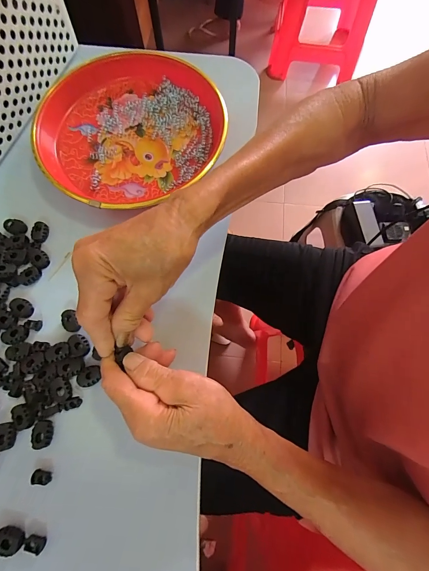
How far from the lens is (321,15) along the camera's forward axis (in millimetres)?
1400

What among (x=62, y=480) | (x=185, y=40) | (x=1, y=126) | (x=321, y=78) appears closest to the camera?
(x=62, y=480)

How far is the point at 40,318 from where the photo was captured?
289mm

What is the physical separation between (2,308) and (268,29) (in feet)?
6.030

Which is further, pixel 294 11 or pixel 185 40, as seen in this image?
pixel 185 40

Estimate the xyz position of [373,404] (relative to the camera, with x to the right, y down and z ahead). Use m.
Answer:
(0.148, 0.110, 0.275)

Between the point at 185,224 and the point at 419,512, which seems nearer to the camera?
the point at 185,224

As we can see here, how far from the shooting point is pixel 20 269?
299mm

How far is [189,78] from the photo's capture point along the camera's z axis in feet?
1.141

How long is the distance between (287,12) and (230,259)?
121.9 cm

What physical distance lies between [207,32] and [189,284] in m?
1.686

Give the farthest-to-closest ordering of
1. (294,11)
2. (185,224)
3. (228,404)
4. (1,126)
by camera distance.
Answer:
(294,11) > (1,126) > (228,404) > (185,224)

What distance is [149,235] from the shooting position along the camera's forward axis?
0.633 ft

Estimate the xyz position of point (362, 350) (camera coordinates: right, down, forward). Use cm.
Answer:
(14.3, 6.2, 28.1)

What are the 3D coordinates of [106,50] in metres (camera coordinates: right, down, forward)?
(-0.152, -0.332, 0.388)

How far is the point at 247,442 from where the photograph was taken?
0.727 feet

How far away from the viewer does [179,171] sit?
0.331 meters

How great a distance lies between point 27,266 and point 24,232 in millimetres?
44

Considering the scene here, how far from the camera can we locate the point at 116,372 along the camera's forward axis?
0.745ft

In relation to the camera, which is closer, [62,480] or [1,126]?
[62,480]

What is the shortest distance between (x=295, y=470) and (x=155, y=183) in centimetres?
31.0

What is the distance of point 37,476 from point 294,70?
163.1 centimetres

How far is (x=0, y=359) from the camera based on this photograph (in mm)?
275
